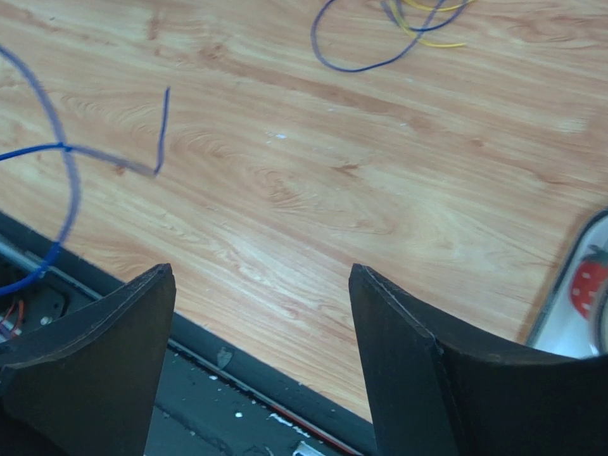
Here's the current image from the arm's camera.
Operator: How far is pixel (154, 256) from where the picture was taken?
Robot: Estimated at 17.3 inches.
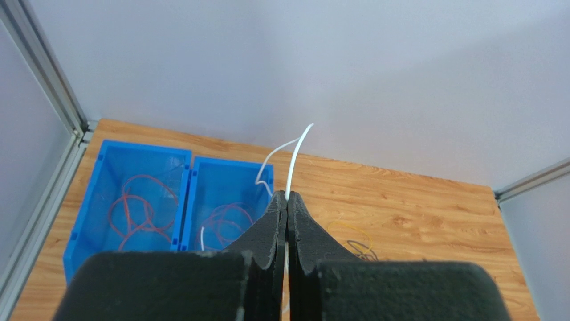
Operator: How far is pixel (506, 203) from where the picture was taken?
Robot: Estimated at 35.7 inches.
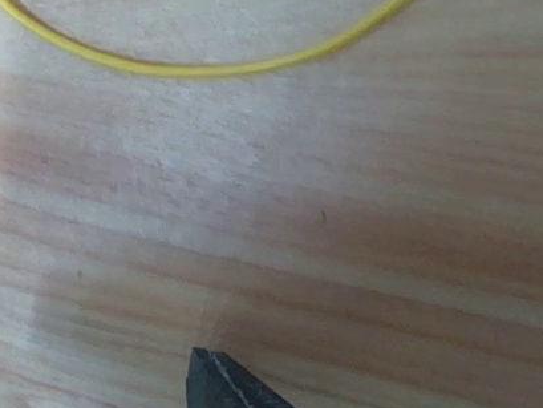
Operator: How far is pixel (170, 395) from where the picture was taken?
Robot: Estimated at 6.1 inches.
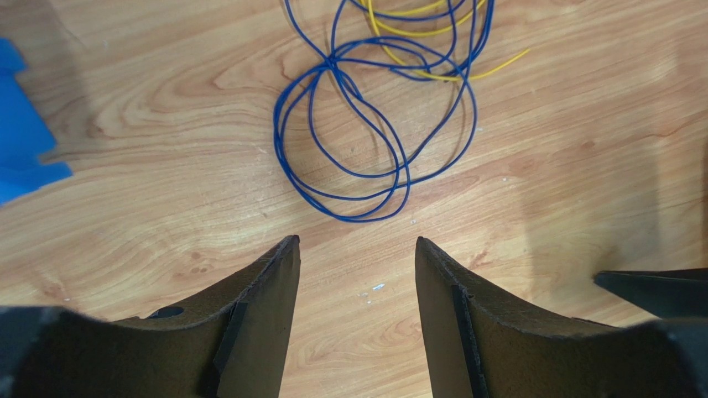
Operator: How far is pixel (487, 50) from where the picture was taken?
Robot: Estimated at 8.6 inches.
